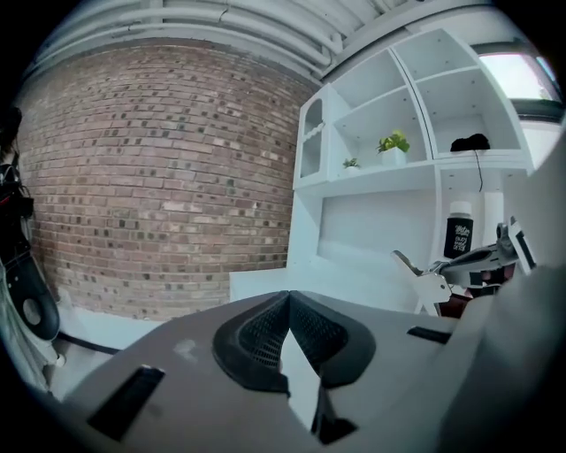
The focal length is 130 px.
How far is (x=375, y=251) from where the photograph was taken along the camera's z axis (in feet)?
2.01

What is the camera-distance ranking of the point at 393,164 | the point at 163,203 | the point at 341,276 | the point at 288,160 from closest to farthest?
the point at 393,164 < the point at 163,203 < the point at 341,276 < the point at 288,160

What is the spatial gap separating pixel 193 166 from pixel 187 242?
0.42m

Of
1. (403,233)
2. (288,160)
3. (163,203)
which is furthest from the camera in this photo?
(288,160)

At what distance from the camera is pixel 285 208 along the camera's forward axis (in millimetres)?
932

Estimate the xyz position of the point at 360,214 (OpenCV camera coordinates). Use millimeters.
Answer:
(424, -65, 701)

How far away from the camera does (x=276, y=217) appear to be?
904mm

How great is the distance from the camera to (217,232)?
724mm

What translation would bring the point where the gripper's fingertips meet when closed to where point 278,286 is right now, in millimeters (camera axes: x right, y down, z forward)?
(-42, 228, 483)

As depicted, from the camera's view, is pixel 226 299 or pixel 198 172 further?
pixel 226 299

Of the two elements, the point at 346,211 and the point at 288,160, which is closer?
the point at 346,211

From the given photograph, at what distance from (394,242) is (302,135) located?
31.26 inches

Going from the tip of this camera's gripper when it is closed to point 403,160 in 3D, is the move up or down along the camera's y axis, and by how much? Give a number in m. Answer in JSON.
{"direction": "up", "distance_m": 0.260}

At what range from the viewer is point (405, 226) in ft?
1.59

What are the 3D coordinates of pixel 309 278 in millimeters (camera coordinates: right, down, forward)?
(137, 293, 716)

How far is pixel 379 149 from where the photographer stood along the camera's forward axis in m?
0.38

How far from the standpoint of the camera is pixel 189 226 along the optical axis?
642 mm

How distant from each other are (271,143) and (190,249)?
0.84 metres

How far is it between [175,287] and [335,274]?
3.166 ft

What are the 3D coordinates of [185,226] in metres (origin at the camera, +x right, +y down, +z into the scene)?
(-0.545, 0.000, 0.630)

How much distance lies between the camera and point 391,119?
15.70 inches

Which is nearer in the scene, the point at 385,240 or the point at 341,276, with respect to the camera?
the point at 385,240

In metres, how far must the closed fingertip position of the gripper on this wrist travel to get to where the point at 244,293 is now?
0.47

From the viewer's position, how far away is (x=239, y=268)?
807 mm

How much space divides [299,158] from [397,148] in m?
0.56

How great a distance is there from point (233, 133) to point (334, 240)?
94.5 cm

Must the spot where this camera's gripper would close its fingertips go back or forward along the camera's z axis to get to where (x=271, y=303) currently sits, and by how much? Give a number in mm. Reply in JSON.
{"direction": "back", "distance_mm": 24}
